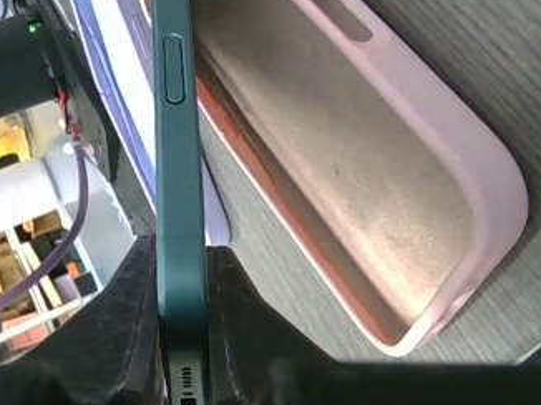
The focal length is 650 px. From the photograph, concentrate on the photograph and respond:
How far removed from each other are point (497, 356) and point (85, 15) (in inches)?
9.74

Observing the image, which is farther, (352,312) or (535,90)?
(352,312)

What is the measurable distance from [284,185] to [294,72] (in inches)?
1.47

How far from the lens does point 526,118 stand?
113 mm

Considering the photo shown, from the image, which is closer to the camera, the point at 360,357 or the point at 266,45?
the point at 266,45

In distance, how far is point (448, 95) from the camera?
0.387 feet

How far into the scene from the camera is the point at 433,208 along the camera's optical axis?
0.140 m

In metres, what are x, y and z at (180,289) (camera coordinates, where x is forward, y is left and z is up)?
(0.098, 0.014, -0.013)

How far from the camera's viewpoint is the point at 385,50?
124 mm

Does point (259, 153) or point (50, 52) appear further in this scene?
point (50, 52)

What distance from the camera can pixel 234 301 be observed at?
103 mm

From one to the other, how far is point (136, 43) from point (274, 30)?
0.099 m

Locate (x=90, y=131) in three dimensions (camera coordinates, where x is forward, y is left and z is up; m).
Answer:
(0.419, 0.119, 0.047)

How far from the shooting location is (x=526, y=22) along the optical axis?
0.104m

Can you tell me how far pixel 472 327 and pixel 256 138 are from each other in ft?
0.274

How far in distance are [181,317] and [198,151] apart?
0.094ft

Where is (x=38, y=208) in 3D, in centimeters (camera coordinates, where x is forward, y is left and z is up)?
(83.9, 30.8, -0.8)

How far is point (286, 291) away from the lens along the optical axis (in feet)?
0.808

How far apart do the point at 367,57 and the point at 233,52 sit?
0.270 feet

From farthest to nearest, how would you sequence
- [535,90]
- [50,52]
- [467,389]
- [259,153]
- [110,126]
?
[50,52], [110,126], [259,153], [535,90], [467,389]

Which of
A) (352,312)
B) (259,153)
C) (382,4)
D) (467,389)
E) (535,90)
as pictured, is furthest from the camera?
(259,153)

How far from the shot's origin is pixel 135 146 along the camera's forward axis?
1.064 feet

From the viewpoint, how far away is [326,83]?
15.9 centimetres
